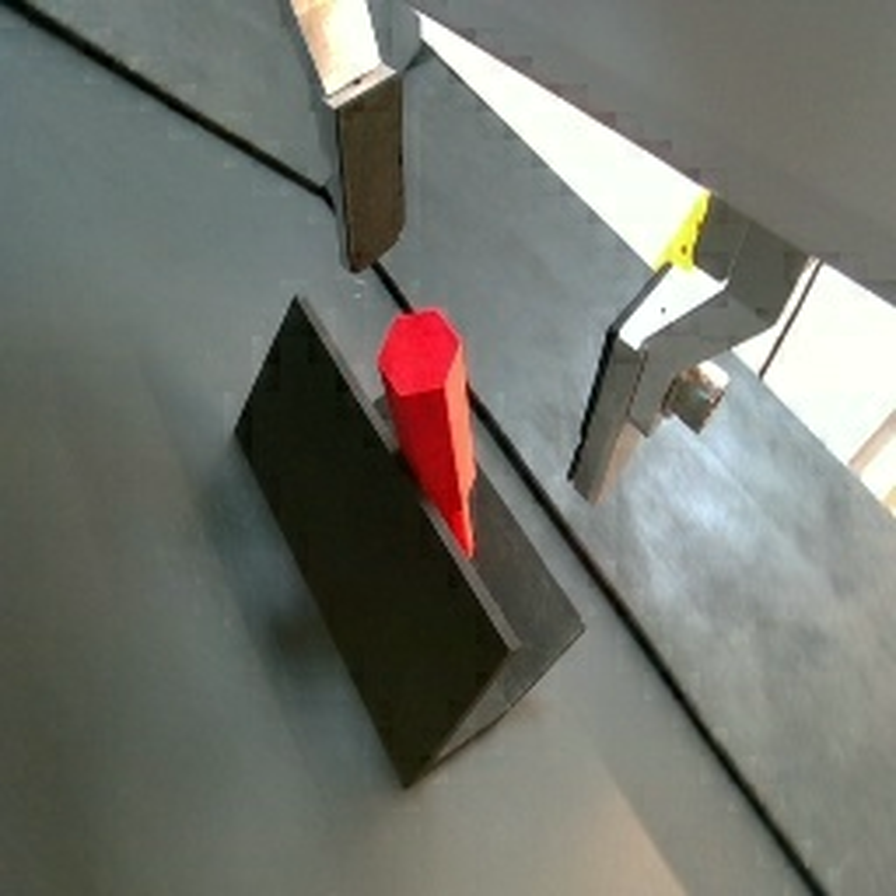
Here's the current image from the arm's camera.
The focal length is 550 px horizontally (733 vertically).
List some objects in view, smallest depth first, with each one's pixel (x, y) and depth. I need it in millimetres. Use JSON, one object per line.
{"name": "red hexagonal peg", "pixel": [421, 362], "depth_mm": 143}
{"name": "black angled holder", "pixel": [439, 645], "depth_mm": 155}

